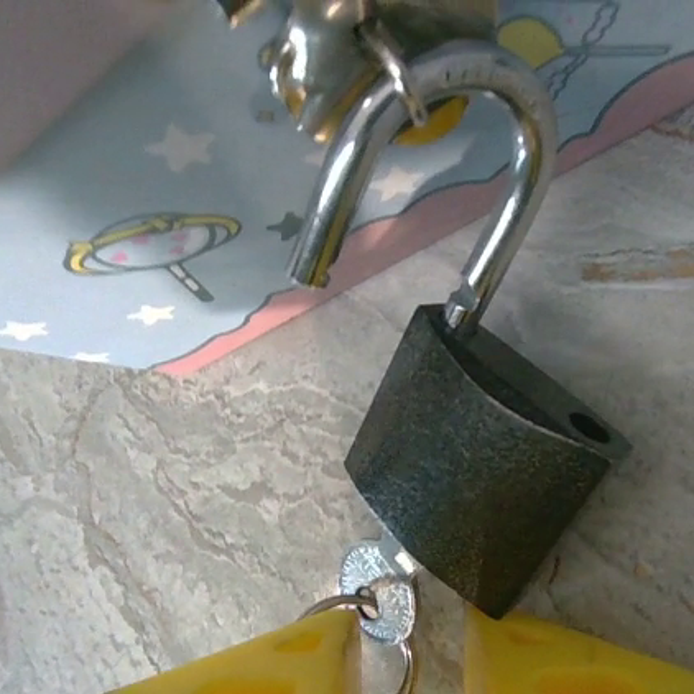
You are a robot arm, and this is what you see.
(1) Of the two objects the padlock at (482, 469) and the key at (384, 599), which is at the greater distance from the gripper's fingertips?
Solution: padlock
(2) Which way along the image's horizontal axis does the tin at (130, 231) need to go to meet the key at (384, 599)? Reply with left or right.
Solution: right
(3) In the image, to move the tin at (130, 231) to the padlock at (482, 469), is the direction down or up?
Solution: down
